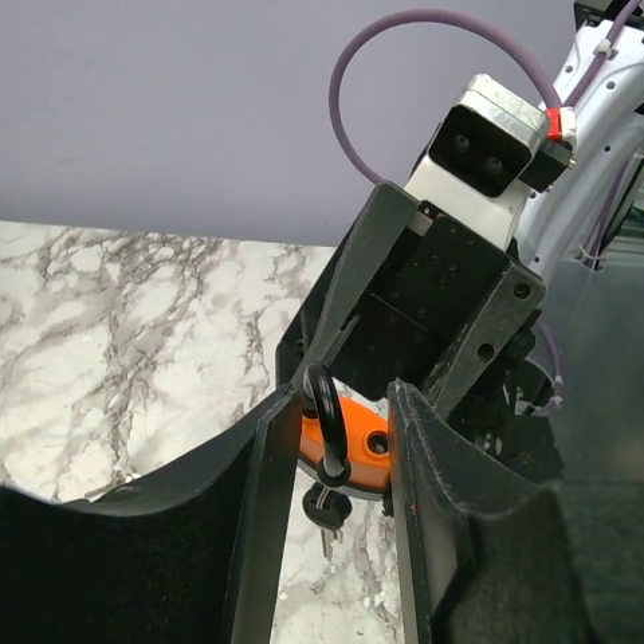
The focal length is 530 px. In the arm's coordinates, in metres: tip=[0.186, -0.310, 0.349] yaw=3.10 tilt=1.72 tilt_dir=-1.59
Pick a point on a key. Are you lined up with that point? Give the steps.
Key: at (326, 506)
Where the gripper would land if it went straight down: (338, 427)
Offset right in the picture ≈ 0.000 m
Offset up in the picture ≈ 0.012 m, ignoring height (the point only appears below the landing spot because of the viewpoint)
Picture right, in the arm's axes = (cos(yaw), sin(yaw)) = (cos(3.10), sin(3.10)) = (-0.999, 0.042)
Picture up, in the arm's axes = (-sin(yaw), cos(yaw)) = (-0.042, -0.999)
Move = offset right * picture right + offset up * picture up = 0.000 * (-0.999, 0.042) + 0.012 * (-0.042, -0.999) = (-0.001, -0.012) m
Goal = tip + move = (0.186, -0.310) + (-0.001, -0.012) = (0.185, -0.322) m
Length of the move = sqrt((-0.001)^2 + (-0.012)^2) = 0.012 m
Lined up (within 0.02 m)? 0.012 < 0.02, so yes
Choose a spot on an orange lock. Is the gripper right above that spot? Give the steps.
Orange lock: at (365, 425)
Where the gripper would land if it went straight down: (338, 427)
Offset right in the picture ≈ 0.010 m
Offset up in the picture ≈ 0.015 m
Picture right, in the arm's axes = (cos(yaw), sin(yaw)) = (cos(3.10), sin(3.10)) = (-0.999, 0.042)
Picture up, in the arm's axes = (-sin(yaw), cos(yaw)) = (-0.042, -0.999)
Move = offset right * picture right + offset up * picture up = 0.010 * (-0.999, 0.042) + 0.015 * (-0.042, -0.999) = (-0.011, -0.015) m
Goal = tip + move = (0.186, -0.310) + (-0.011, -0.015) = (0.175, -0.325) m
Length of the move = sqrt((-0.011)^2 + (-0.015)^2) = 0.019 m
Lined up (within 0.02 m)? 0.019 < 0.02, so yes
